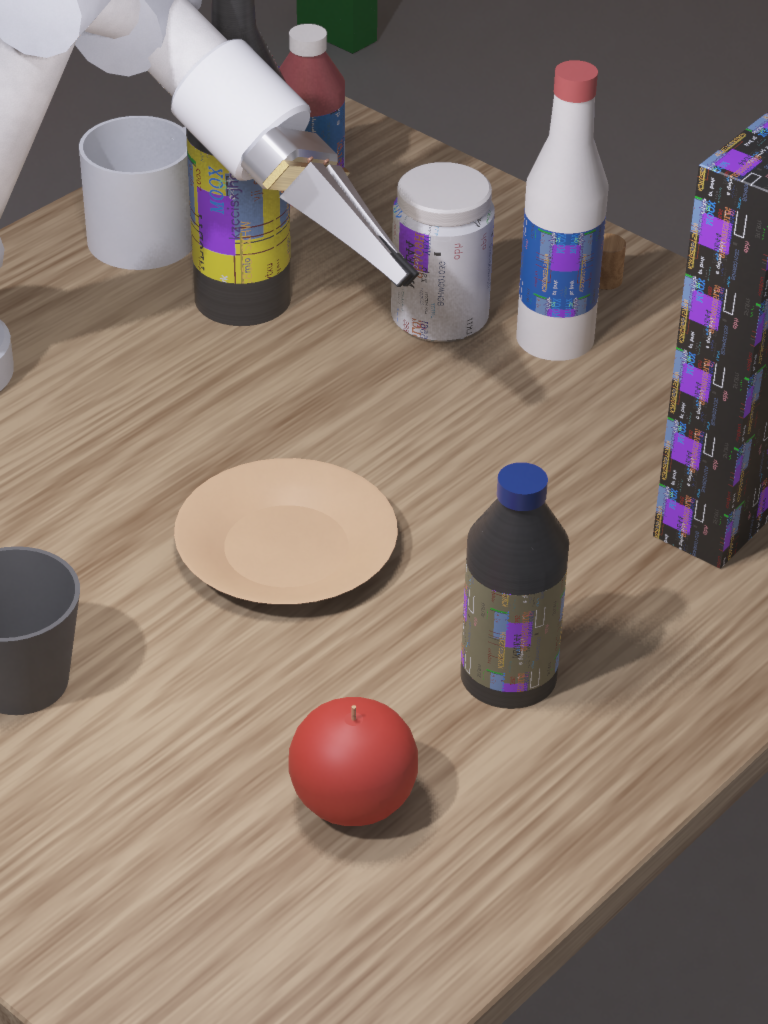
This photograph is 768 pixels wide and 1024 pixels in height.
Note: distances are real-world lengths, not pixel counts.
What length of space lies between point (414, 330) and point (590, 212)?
0.17 metres

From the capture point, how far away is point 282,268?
1688 mm

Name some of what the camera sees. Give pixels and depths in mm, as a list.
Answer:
- cylinder [612,261]: 1728 mm
- bottle [514,593]: 1327 mm

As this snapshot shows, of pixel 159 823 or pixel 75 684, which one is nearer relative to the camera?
pixel 159 823

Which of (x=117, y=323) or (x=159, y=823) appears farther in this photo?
(x=117, y=323)

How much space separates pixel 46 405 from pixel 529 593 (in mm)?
465

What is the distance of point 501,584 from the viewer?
1324 millimetres

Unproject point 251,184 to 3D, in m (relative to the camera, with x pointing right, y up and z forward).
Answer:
(-0.098, 0.242, 1.620)

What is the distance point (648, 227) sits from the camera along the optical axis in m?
3.52

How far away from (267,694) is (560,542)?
0.712 ft

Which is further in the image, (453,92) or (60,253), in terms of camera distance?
(453,92)

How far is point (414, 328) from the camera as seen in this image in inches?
66.17

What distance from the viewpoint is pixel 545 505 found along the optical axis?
4.334 ft

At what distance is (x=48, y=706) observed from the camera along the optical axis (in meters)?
1.39

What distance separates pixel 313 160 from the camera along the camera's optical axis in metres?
1.46

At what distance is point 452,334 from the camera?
1678mm

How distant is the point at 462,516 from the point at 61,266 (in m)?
0.44

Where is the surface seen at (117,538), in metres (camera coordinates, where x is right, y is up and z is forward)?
(-0.183, -0.018, 1.510)
